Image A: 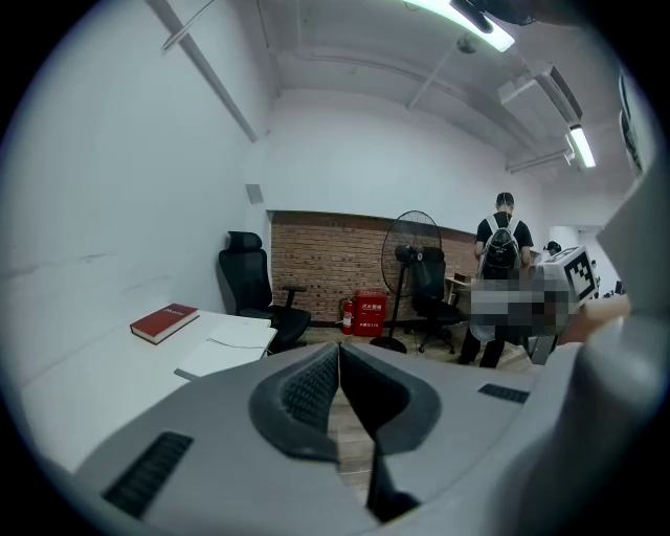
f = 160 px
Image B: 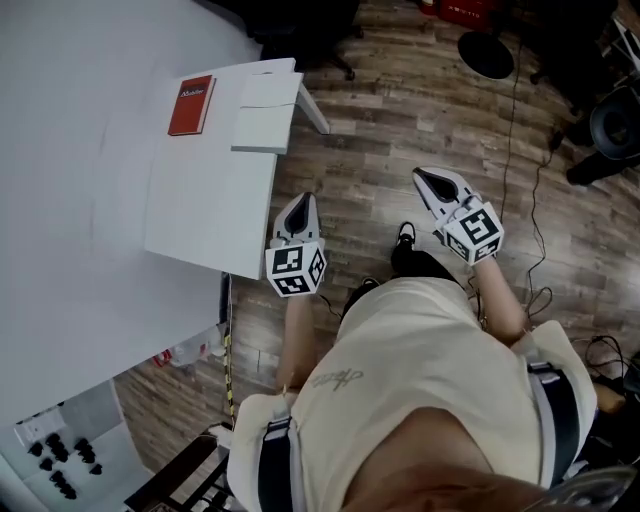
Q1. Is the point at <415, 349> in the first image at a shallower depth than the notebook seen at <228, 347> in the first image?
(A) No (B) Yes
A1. A

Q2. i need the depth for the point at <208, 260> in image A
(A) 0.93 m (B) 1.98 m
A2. A

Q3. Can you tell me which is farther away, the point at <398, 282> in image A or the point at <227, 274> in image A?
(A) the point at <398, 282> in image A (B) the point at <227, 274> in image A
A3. A

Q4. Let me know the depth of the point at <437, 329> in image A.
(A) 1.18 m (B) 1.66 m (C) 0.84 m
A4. B

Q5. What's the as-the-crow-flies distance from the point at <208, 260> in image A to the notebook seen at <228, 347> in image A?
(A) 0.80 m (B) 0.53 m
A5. A

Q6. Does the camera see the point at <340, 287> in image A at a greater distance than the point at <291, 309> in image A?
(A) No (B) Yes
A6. B

